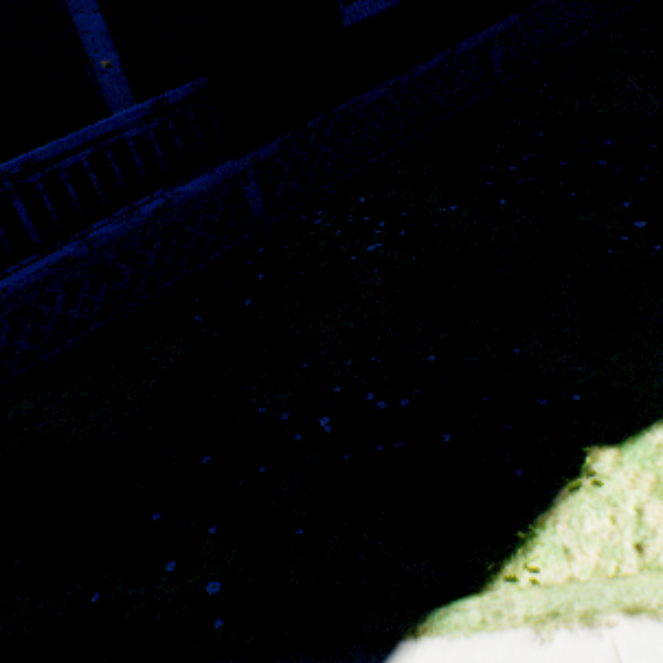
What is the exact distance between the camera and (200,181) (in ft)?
26.1

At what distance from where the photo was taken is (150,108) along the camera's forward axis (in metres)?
7.41

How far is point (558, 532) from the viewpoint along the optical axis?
4.59 metres

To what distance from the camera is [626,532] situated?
4.48 m

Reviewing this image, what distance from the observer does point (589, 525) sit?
458cm

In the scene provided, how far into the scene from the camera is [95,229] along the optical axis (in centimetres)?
744

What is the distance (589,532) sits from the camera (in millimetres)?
4541

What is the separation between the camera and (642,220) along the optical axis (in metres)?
7.24
